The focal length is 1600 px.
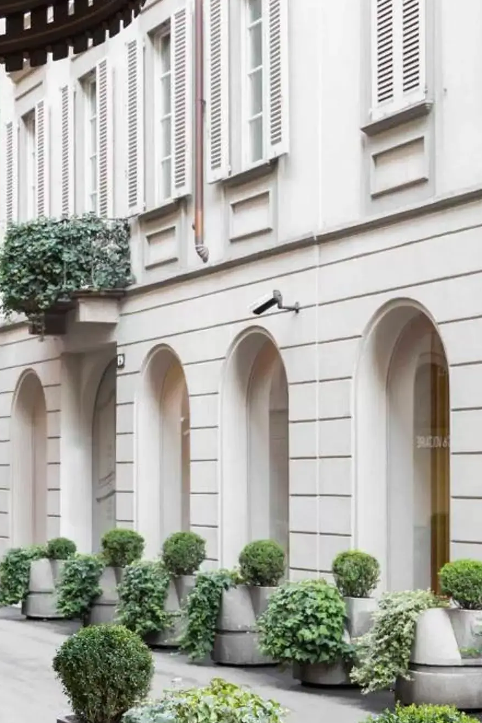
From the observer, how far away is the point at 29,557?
23.5m

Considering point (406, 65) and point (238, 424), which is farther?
point (238, 424)

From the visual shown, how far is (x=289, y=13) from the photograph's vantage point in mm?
20225

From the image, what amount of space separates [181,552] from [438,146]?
5692 mm

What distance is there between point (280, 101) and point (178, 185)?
327cm

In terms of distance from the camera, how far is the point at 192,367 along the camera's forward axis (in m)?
22.6

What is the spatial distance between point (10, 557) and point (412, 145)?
983 cm

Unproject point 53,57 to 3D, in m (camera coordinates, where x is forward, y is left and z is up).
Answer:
(8.37, 0.96, 1.54)

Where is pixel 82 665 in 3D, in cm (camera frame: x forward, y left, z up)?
(675, 68, -129)

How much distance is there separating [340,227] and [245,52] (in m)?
3.93

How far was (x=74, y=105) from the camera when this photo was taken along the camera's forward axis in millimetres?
27395

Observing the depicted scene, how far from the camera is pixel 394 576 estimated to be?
1813cm

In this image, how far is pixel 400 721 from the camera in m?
4.58

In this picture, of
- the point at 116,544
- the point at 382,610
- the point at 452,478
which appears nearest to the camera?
the point at 382,610

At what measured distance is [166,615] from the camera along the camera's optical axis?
18.8 metres

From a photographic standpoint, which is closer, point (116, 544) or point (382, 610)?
point (382, 610)

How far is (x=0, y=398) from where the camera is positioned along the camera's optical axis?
102ft

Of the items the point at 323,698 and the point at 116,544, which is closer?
the point at 323,698

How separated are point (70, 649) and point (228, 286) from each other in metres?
14.8

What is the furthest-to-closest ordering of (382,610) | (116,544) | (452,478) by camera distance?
(116,544), (452,478), (382,610)

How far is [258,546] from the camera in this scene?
55.5 ft

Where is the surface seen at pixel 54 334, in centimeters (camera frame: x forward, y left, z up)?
(2690, 311, 44)

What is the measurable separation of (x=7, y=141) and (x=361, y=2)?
13.2 meters
